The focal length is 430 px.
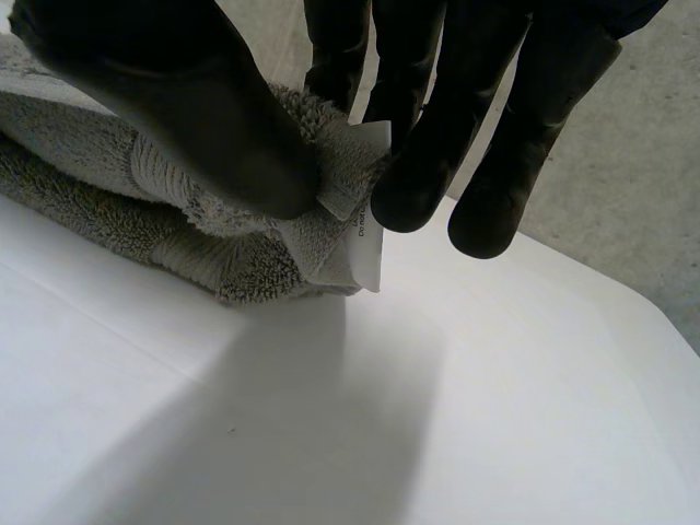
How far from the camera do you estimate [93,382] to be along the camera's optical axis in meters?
0.151

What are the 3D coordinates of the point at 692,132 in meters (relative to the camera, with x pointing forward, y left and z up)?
(0.536, -0.436, 0.158)

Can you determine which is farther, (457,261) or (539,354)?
(457,261)

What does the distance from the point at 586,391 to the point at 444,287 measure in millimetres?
120

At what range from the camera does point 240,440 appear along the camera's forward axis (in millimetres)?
154

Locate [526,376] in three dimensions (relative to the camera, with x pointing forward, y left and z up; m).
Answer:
(0.272, -0.114, -0.075)

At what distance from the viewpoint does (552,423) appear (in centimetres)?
24.0

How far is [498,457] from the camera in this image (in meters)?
0.199

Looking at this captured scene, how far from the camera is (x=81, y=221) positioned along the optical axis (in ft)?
0.684

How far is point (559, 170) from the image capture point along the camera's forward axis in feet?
1.956

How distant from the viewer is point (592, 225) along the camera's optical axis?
1.990 feet

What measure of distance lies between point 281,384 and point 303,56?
0.593 meters

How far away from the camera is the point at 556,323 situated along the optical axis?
37.3 centimetres

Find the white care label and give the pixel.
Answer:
(366, 235)

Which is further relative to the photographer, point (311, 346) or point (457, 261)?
point (457, 261)

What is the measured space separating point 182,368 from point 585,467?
204mm

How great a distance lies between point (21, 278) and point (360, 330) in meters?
0.162

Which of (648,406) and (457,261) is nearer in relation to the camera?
(648,406)
